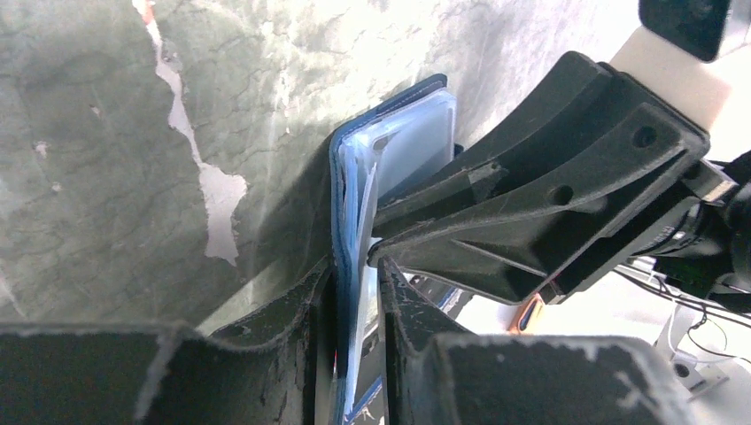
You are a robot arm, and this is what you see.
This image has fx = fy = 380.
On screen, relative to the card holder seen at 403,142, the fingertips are lower.
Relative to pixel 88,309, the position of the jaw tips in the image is higher.
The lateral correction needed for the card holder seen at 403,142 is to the right.
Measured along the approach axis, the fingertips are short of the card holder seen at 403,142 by 6 centimeters.
